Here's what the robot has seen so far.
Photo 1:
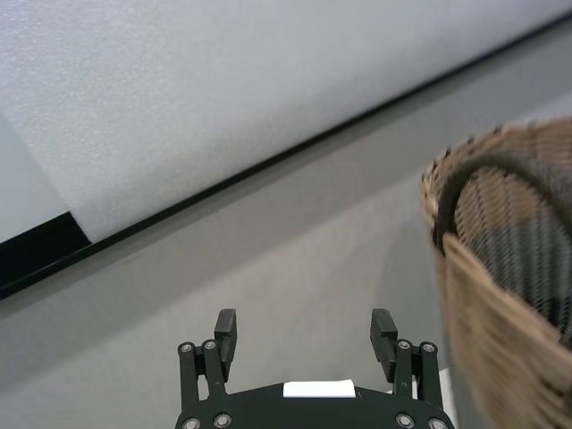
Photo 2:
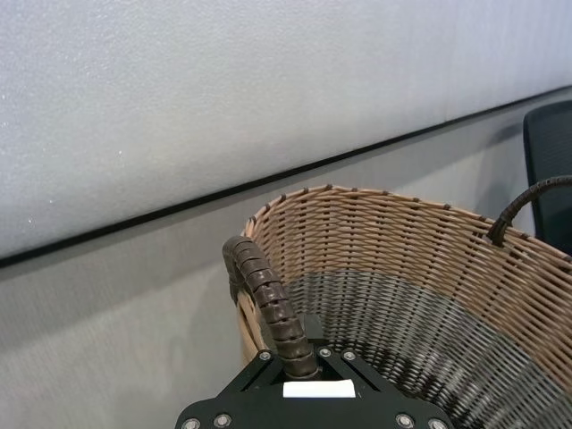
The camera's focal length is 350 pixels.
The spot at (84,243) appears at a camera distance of 45.7cm.
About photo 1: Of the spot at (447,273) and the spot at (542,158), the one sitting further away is the spot at (542,158).
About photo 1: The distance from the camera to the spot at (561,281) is 45.9cm.
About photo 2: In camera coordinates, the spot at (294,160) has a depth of 58.0cm.
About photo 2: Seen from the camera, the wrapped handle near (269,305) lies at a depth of 12.9cm.
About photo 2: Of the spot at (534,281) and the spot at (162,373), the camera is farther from the spot at (162,373).
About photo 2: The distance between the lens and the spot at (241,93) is 48.6cm.
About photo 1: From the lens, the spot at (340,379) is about 65.0cm away.
